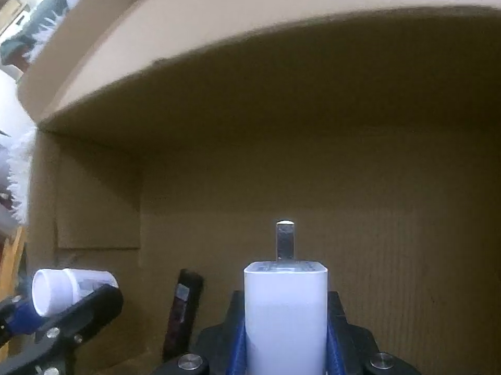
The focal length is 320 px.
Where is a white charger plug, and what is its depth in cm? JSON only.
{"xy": [285, 328], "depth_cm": 9.5}
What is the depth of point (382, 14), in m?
0.08
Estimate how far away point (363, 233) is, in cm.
18.3
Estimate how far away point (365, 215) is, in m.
0.18
